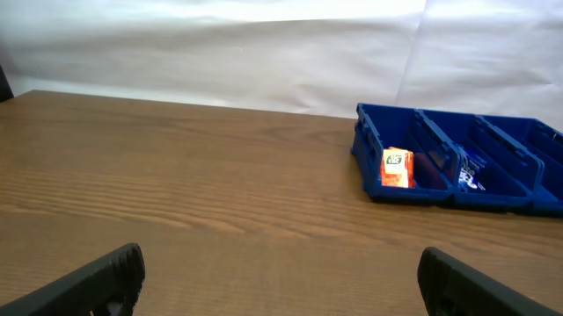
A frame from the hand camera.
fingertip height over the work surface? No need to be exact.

16 cm

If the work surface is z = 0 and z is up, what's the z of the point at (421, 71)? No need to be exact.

12 cm

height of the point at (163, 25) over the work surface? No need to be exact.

16 cm

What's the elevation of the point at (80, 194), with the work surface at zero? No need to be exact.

0 cm

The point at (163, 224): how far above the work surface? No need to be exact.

0 cm

